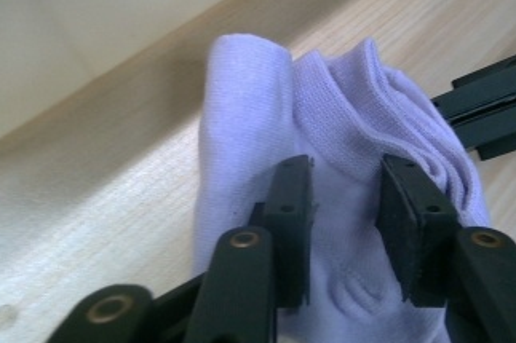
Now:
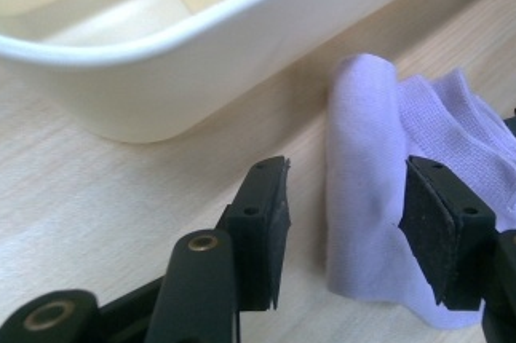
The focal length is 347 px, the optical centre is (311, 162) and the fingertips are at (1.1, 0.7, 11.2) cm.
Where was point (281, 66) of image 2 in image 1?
[138, 48]
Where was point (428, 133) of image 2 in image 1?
[325, 131]
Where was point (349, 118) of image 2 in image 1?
[225, 122]
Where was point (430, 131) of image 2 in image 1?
[326, 129]
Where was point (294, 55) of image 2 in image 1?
[153, 34]
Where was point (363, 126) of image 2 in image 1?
[242, 132]
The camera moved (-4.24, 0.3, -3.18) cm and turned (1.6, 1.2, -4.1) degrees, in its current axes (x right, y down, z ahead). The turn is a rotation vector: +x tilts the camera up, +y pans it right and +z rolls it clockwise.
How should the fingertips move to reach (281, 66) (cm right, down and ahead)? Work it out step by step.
Same point in image 1: (138, 48)
Lens distortion: small
Corrected for the turn = (138, 48) rotated by (-1.6, -1.2, 4.1) degrees = (139, 45)
Parallax in x = 139 - 281 = -142 px
Pixels from centre = 139 - 311 = -172 px
Depth = (focal length × move right - pixels from centre × move ahead) / parallax = (347 × (-4.24) - (-172) × (-3.18)) / (-142) = (-1471.28 - 546.96) / (-142) = -2018.24 / (-142) = 14.2 cm
Right of the camera = (x - centre x) × depth / focal length = (281 - 311) × 14.2 / 347 = -1.2 cm
Down from the camera = (y - centre y) × depth / focal length = (66 - 162) × 14.2 / 347 = -3.9 cm
From the fingertips = (right, down, depth) - fingertips = (-1.2, -3.9, 14.2) - (1.1, 0.7, 11.2) = (-2.3, -4.6, 3.0) cm
Between the fingers? no
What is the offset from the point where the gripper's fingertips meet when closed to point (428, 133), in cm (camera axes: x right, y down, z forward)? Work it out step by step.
Same point in image 1: (325, 131)
Lens distortion: small
Corrected for the turn = (325, 131) rotated by (-1.6, -1.2, 4.1) degrees = (320, 142)
Parallax in x = 320 - 428 = -108 px
Pixels from centre = 320 - 311 = 9 px
Depth = (focal length × move right - pixels from centre × move ahead) / parallax = (347 × (-4.24) - 9 × (-3.18)) / (-108) = (-1471.28 - (-28.62)) / (-108) = -1442.66 / (-108) = 13.4 cm
Right of the camera = (x - centre x) × depth / focal length = (428 - 311) × 13.4 / 347 = 4.5 cm
Down from the camera = (y - centre y) × depth / focal length = (133 - 162) × 13.4 / 347 = -1.1 cm
From the fingertips = (right, down, depth) - fingertips = (4.5, -1.1, 13.4) - (1.1, 0.7, 11.2) = (3.4, -1.8, 2.2) cm
Between the fingers? no
